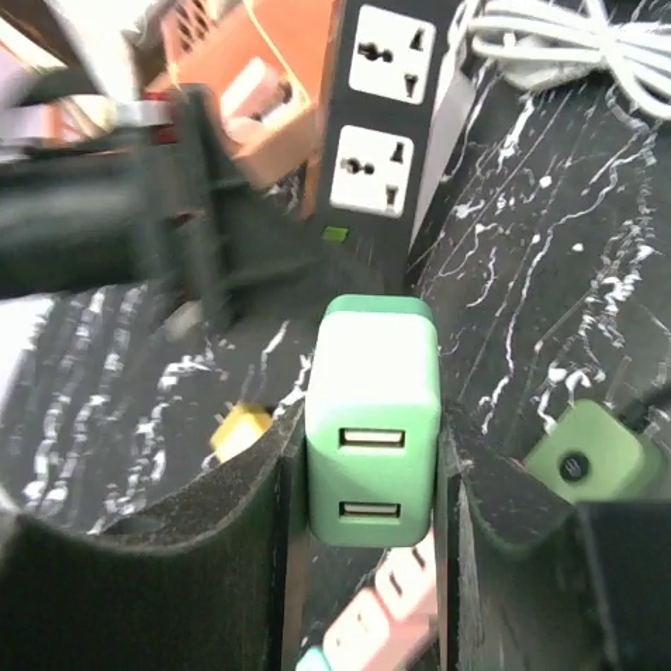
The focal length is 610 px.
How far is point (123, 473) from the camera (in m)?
0.530
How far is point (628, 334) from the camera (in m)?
0.328
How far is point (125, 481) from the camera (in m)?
0.526
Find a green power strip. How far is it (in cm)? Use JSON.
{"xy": [370, 404], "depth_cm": 11.6}
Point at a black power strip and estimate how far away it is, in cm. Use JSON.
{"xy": [391, 27], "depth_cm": 25.7}
